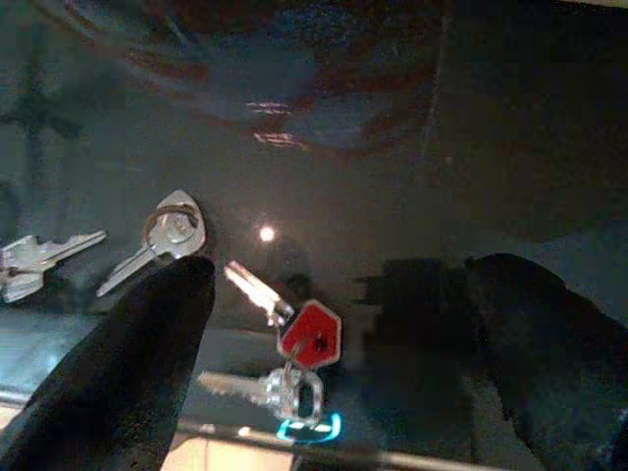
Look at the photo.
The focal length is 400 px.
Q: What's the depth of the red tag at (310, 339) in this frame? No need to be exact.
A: 13 centimeters
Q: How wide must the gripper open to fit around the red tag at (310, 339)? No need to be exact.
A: 2 centimeters
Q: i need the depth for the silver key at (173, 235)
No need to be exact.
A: 14 centimeters
